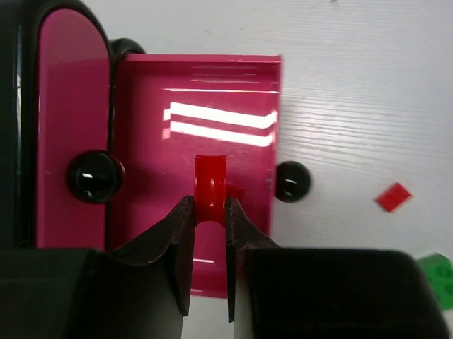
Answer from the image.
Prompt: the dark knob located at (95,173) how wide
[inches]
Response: 1.1 in

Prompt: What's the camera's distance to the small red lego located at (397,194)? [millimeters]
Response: 243 mm

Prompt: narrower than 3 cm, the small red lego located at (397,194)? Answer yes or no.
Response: yes

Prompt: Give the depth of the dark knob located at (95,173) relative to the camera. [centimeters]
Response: 14.5 cm

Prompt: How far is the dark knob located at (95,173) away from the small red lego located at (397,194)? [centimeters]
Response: 24.3 cm

